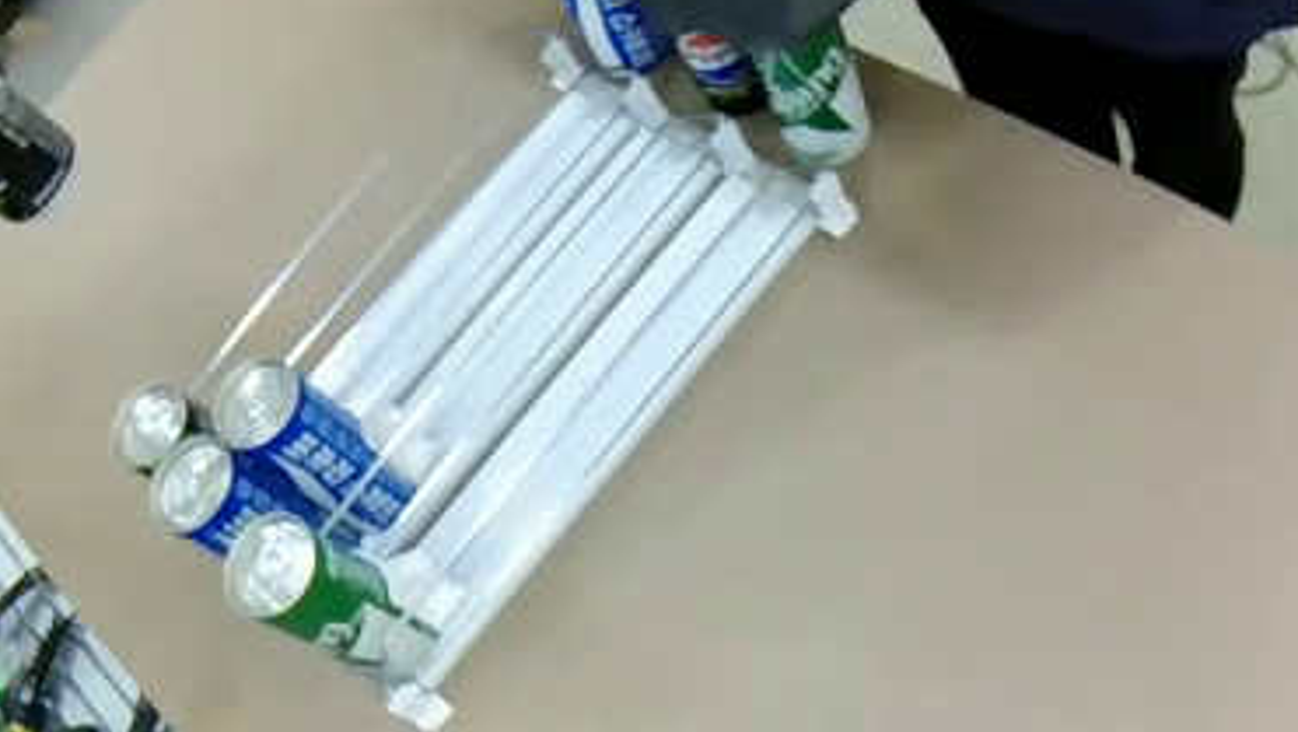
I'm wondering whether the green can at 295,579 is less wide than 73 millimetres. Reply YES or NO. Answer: YES
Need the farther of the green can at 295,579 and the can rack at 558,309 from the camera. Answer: the can rack
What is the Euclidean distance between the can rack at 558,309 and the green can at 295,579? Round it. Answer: 10 inches
